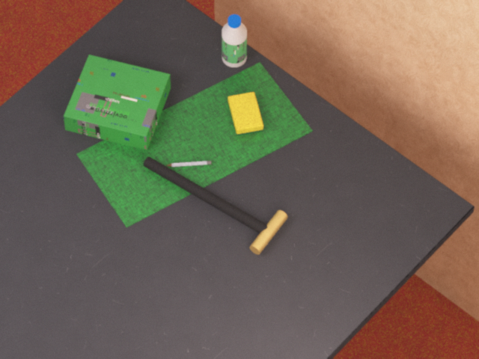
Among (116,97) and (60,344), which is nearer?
(60,344)

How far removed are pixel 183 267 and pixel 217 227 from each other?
0.405 ft

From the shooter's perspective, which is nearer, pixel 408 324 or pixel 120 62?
pixel 120 62

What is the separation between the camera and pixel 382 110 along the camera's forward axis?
4.698 meters

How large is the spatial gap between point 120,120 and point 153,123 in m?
0.077

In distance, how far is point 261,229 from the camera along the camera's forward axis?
13.599 ft

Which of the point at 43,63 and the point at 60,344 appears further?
the point at 43,63

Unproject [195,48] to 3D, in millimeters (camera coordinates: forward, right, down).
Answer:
(4435, -102, -306)

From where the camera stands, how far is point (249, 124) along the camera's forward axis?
14.073 ft

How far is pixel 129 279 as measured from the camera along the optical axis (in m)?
4.105

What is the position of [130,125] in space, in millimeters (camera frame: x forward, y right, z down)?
(4248, -243, -121)

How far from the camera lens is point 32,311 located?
159.91 inches

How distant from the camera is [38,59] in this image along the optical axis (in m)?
5.544

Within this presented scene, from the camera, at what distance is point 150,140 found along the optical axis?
4.293 meters

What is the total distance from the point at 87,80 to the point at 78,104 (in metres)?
0.069

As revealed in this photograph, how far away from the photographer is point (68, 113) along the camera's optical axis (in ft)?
13.991

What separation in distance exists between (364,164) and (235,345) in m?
0.538
